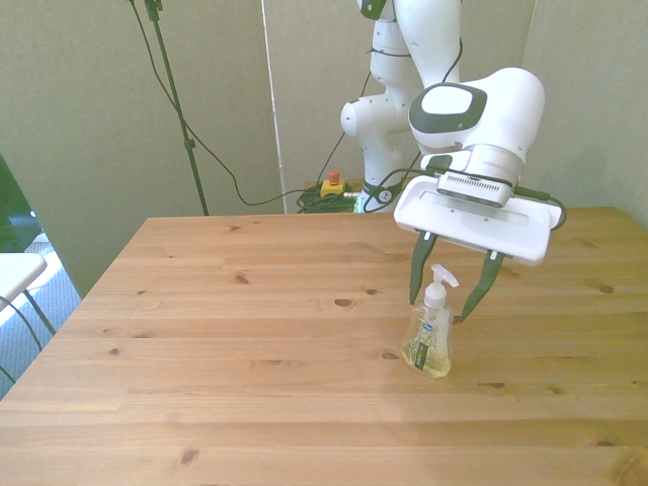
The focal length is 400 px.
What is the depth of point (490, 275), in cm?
50.1
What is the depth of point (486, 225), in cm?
51.4
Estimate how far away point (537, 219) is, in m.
0.49
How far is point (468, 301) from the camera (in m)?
0.50
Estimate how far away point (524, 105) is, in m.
0.52
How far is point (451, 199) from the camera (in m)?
0.54
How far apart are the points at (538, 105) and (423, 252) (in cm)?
24.2
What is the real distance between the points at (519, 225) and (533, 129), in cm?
13.2
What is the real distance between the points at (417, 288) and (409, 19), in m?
0.44
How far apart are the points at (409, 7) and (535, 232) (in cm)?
41.4
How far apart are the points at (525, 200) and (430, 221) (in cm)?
11.9
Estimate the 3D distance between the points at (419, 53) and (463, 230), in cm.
34.9
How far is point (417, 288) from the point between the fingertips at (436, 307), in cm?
3.5
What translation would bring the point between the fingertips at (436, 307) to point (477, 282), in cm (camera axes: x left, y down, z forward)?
-4.5, -3.4, -2.2
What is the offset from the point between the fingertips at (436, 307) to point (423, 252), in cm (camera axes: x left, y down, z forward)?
1.3, -7.2, 1.6
